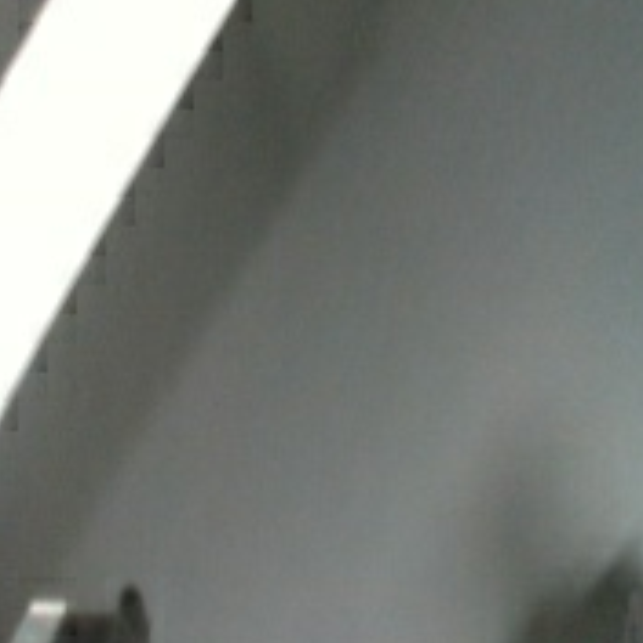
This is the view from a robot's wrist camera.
Query: Checking: how far is the spot at pixel (516, 20) from my camera right now?
Options: 47.8 centimetres | 27.7 centimetres | 16.1 centimetres
Result: 16.1 centimetres
Query: Checking: how far is the spot at pixel (1, 579) from my camera right now?
Options: 11.4 centimetres | 18.9 centimetres | 31.3 centimetres
Result: 18.9 centimetres
Query: Measure how far the spot at pixel (12, 604) and the spot at pixel (34, 549) are from each other. (in cm)
Result: 1.4 centimetres
Query: Compute the depth of the spot at pixel (140, 502) in camera coordinates.
Options: 18.3 centimetres | 34.1 centimetres
Result: 18.3 centimetres
Query: Camera-to-spot at pixel (12, 604) range?
Options: 5.0 centimetres | 37.0 centimetres | 9.7 centimetres | 19.0 centimetres
Result: 19.0 centimetres
Query: Camera-to-spot at pixel (191, 118) range?
Options: 9.6 centimetres | 17.0 centimetres
Result: 17.0 centimetres
Query: How far is the spot at pixel (34, 549) from where the picture was taken?
Options: 18.7 centimetres | 33.7 centimetres
Result: 18.7 centimetres
